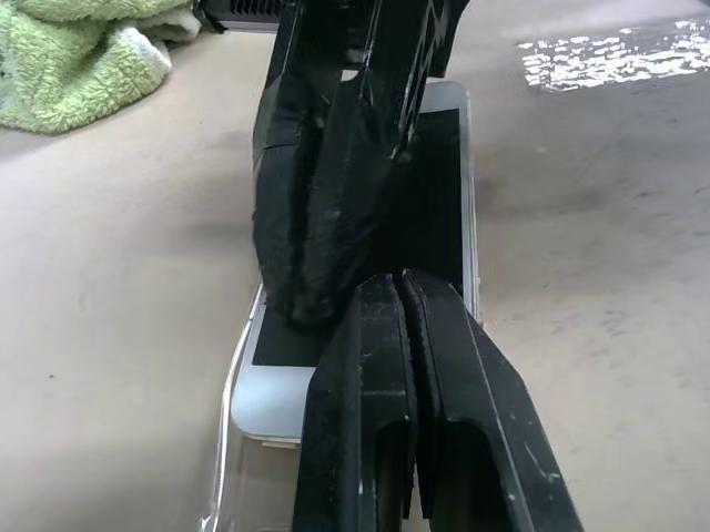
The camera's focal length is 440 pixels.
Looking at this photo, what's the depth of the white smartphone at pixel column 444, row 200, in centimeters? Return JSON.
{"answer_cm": 12.3}

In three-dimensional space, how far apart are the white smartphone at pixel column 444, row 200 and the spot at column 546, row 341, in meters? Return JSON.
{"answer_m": 0.046}

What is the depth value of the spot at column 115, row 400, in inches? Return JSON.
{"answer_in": 4.4}

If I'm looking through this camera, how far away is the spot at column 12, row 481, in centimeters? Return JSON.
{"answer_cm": 10.0}

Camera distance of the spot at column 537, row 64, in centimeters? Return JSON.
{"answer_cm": 19.1}

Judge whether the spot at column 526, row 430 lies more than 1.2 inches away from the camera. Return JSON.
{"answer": true}

